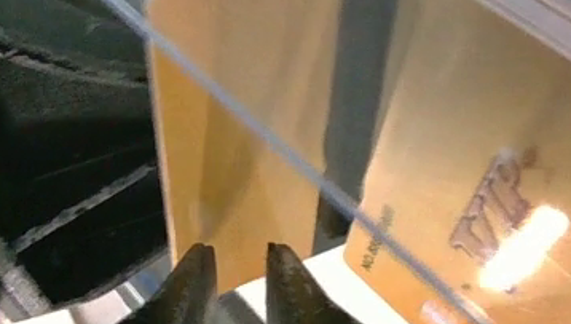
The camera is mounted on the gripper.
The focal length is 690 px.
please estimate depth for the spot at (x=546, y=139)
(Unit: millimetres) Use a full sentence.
The image puts the spot at (x=546, y=139) at a depth of 113 millimeters.
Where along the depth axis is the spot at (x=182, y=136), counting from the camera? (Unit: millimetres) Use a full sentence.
Looking through the camera, the spot at (x=182, y=136) is about 123 millimeters away.
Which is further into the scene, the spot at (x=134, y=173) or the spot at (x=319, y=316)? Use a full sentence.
Of the spot at (x=134, y=173) and the spot at (x=319, y=316), the more distant from the viewpoint is the spot at (x=134, y=173).
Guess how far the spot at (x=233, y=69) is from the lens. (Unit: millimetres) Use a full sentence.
In this image, the depth of the spot at (x=233, y=69) is roughly 119 millimeters.
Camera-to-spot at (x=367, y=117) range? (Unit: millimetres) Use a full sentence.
The spot at (x=367, y=117) appears at a camera distance of 137 millimeters.
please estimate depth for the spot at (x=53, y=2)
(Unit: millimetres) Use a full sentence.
The spot at (x=53, y=2) has a depth from the camera of 119 millimeters.
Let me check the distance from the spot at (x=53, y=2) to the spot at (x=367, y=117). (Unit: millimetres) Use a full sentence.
The real-world distance between the spot at (x=53, y=2) and the spot at (x=367, y=117) is approximately 63 millimeters.
